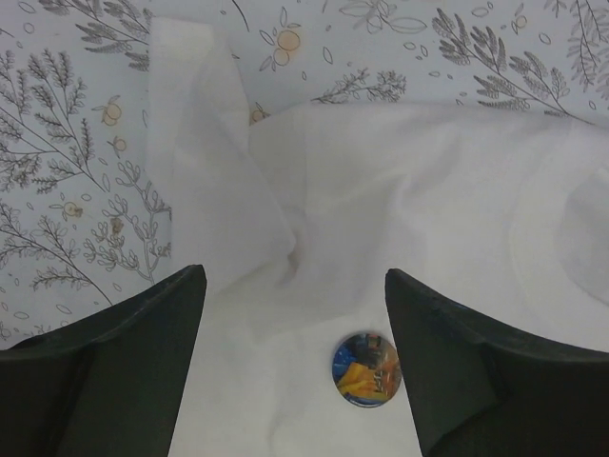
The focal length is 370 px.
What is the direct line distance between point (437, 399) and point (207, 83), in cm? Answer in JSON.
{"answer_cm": 20.3}
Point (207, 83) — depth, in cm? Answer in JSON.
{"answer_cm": 22.2}
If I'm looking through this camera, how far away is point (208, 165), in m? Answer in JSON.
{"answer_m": 0.222}
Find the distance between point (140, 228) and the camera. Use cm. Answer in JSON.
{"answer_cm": 24.0}
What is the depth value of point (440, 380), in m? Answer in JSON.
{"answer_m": 0.093}
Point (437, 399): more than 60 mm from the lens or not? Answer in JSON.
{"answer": true}
